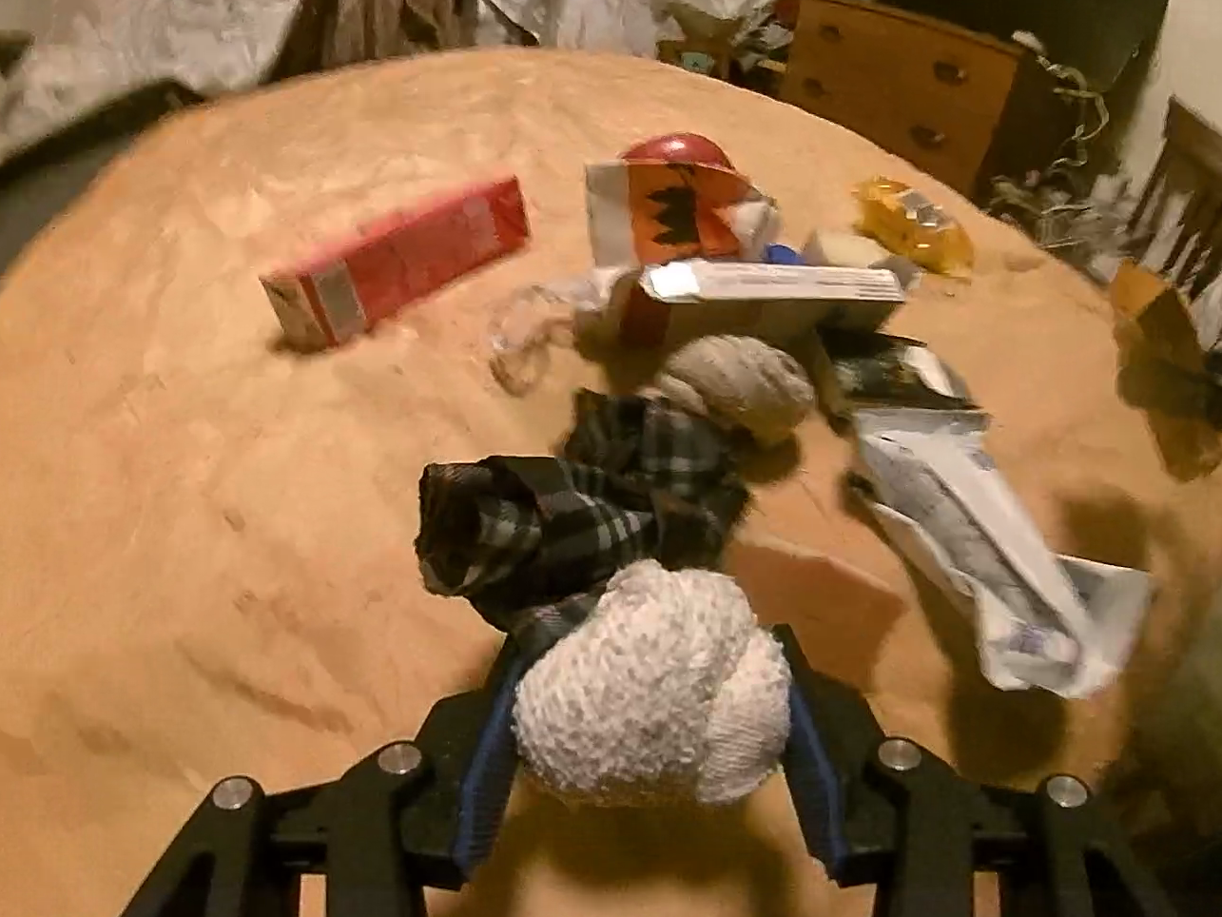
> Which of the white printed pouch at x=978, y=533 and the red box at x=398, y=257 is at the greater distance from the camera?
The red box.
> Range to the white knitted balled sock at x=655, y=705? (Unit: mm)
Its depth is about 85 mm.
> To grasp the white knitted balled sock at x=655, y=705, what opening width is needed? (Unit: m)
Maybe 0.045 m.
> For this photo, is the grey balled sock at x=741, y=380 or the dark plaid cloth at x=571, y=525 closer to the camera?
That's the dark plaid cloth.
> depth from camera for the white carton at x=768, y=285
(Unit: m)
Looks like 0.206 m.
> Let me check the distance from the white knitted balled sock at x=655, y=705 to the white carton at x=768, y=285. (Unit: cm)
They're about 17.2 cm apart.
